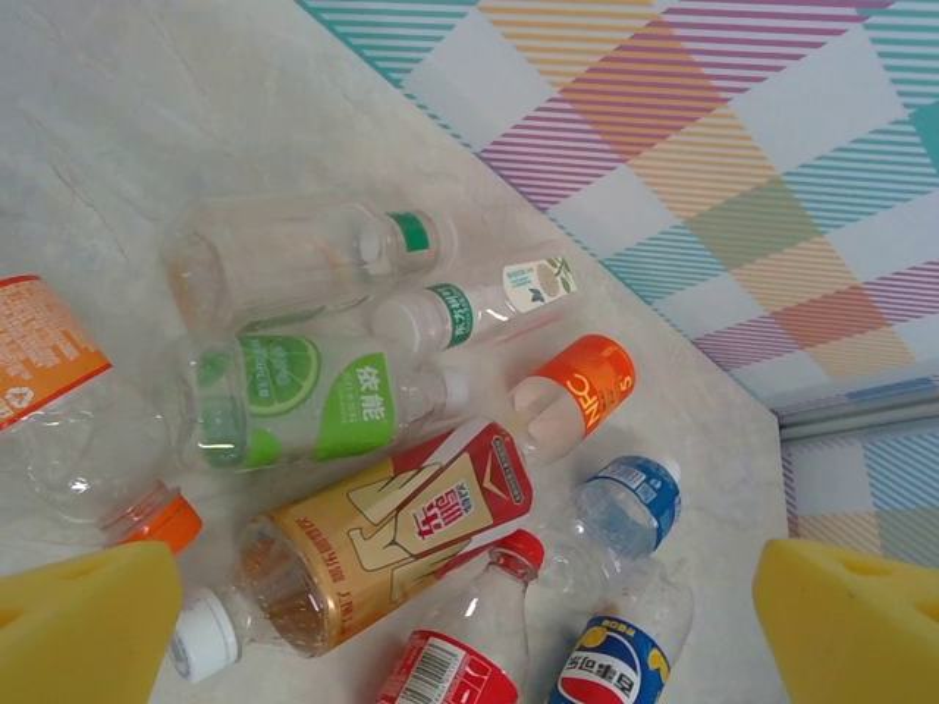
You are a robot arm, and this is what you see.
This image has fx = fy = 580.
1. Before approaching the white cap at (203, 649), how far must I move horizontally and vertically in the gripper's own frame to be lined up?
Go 0.094 metres to the left and 0.114 metres down.
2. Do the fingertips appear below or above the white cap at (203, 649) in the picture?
The fingertips appear above the white cap at (203, 649) in the picture.
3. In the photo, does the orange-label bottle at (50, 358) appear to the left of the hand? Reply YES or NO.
YES
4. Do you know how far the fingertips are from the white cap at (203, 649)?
I'd put it at 0.163 metres.
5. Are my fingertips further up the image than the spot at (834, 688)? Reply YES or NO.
YES.
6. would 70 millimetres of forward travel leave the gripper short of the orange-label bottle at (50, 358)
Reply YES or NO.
YES
